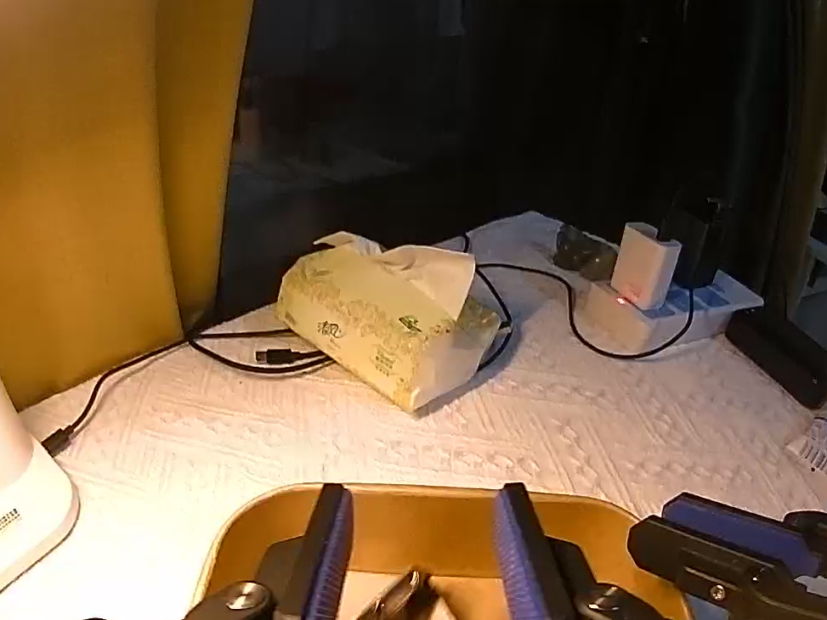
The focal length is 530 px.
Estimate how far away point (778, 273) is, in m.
0.784
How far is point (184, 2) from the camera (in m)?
0.201
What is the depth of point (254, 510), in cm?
17.6
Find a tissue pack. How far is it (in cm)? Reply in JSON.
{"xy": [398, 316], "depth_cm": 29.2}
